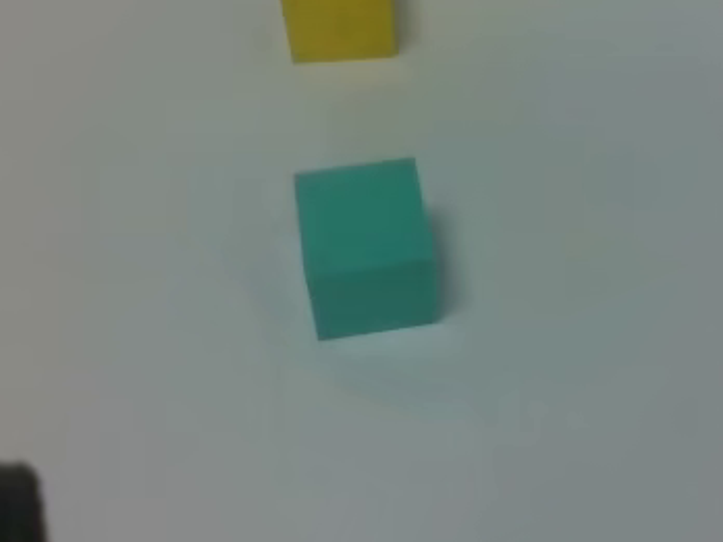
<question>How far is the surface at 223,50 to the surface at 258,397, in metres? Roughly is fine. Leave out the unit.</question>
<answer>0.15</answer>
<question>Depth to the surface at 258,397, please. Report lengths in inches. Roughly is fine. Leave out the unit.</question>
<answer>16</answer>
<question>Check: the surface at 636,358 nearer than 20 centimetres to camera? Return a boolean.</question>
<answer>false</answer>
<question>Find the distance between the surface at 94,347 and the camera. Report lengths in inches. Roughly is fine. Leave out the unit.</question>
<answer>16</answer>
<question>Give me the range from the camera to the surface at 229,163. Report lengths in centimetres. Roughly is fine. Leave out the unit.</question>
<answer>46</answer>
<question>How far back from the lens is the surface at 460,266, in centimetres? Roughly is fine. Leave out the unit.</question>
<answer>42</answer>
